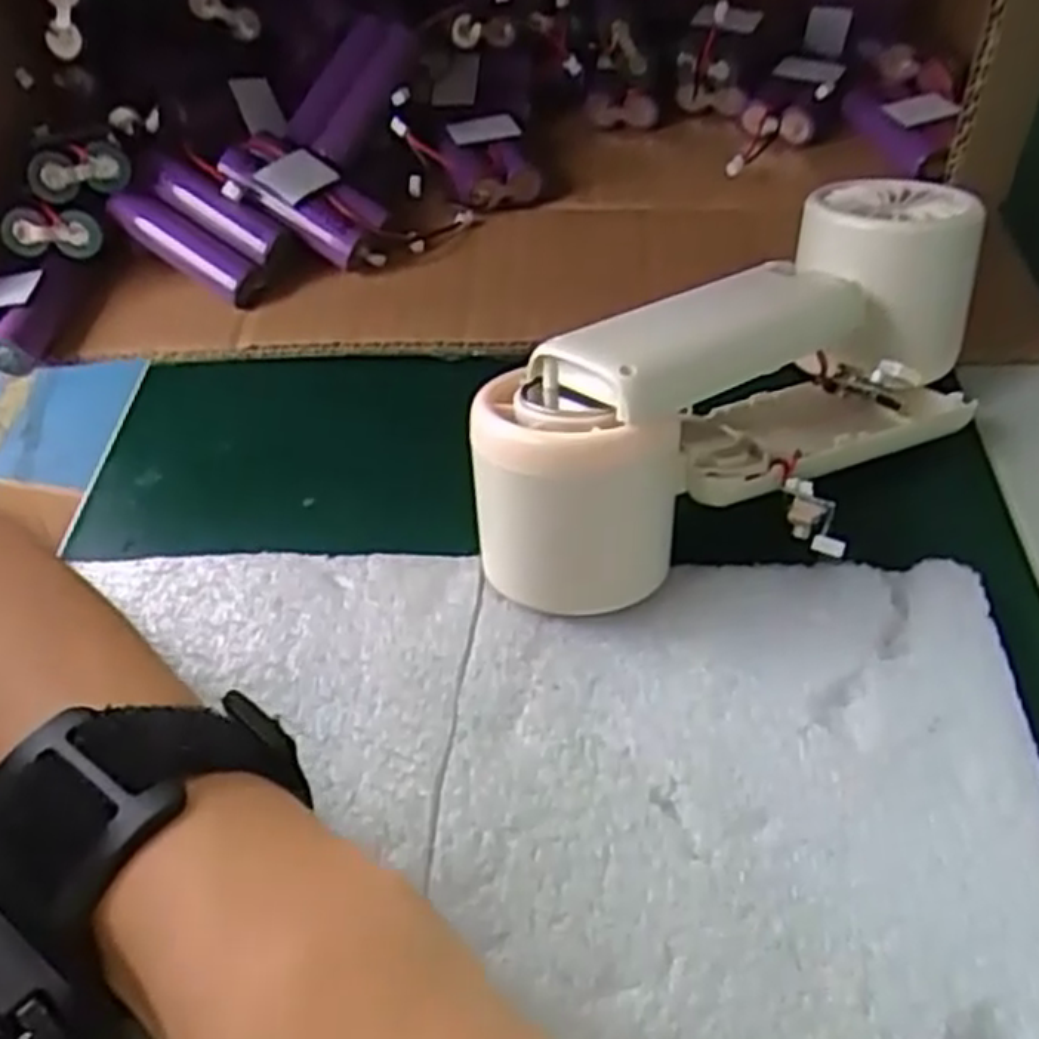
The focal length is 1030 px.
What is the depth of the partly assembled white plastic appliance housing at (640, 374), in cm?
30.5
